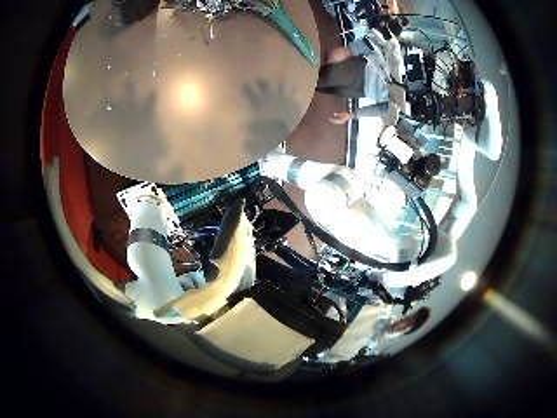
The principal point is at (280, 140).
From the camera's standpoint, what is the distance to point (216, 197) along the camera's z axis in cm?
37.1

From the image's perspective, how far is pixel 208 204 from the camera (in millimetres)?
352

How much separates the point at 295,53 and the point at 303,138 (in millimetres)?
1485

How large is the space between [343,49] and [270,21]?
47.2 centimetres

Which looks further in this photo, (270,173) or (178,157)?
(270,173)

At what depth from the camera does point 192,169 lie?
255 mm

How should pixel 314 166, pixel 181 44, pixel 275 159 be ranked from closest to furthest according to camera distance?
pixel 181 44 < pixel 314 166 < pixel 275 159

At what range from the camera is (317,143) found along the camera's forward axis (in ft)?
7.02

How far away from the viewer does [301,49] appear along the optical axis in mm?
411

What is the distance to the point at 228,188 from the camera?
1.313 feet

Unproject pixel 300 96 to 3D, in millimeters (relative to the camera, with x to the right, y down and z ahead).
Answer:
(72, -163, 465)

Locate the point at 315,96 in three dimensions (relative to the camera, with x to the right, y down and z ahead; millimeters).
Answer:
(553, -698, 1961)

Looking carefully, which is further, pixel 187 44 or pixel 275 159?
pixel 275 159

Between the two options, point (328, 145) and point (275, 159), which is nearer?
point (275, 159)

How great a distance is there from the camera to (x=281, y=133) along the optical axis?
42.6cm

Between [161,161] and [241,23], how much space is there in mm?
384

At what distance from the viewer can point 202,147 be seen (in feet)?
0.87

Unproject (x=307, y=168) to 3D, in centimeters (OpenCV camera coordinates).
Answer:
(7.7, 7.7, 37.1)

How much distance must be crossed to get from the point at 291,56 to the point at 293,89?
120 mm

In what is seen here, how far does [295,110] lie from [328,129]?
6.766 ft

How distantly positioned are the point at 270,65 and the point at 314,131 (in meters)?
1.76

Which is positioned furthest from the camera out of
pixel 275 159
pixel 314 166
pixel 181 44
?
pixel 275 159

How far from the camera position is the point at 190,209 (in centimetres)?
31.3
